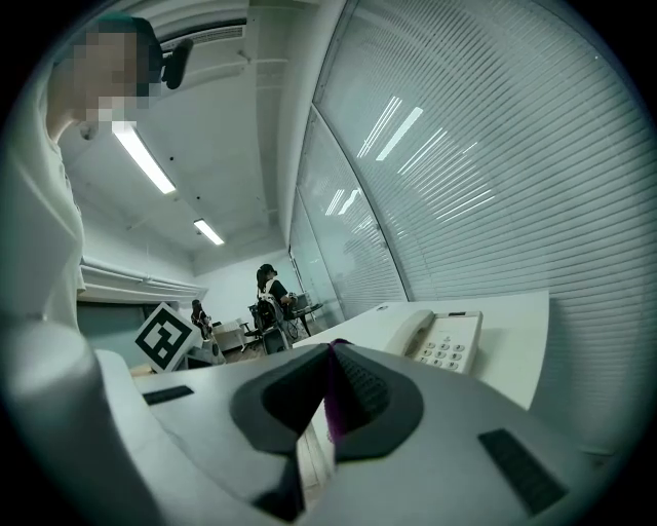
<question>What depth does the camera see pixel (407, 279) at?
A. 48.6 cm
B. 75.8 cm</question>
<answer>B</answer>
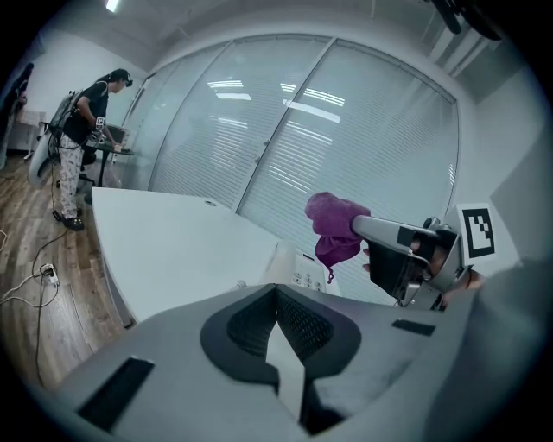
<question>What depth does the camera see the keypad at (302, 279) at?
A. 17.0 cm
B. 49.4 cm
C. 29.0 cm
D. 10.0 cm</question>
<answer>C</answer>
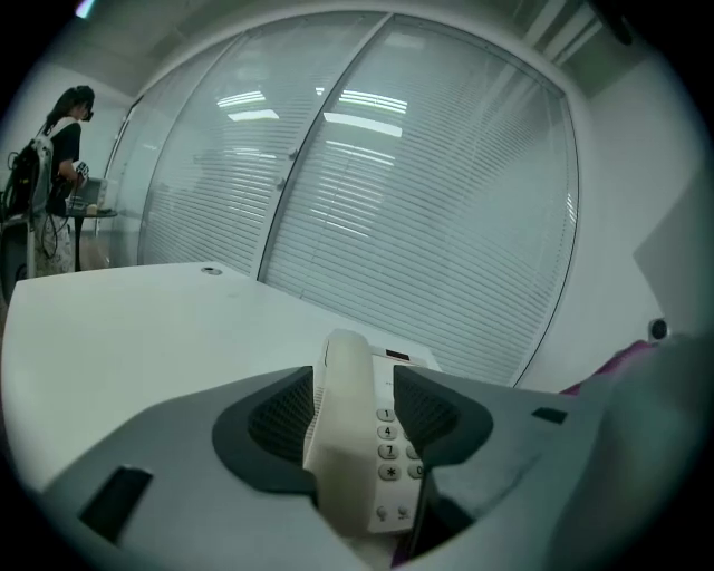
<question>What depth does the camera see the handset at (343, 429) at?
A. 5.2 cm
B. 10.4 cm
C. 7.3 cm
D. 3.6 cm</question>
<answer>B</answer>
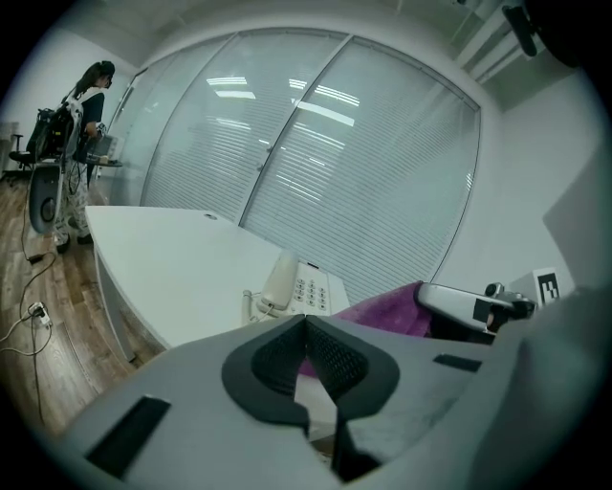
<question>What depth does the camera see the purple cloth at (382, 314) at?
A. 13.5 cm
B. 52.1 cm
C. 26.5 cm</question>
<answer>A</answer>
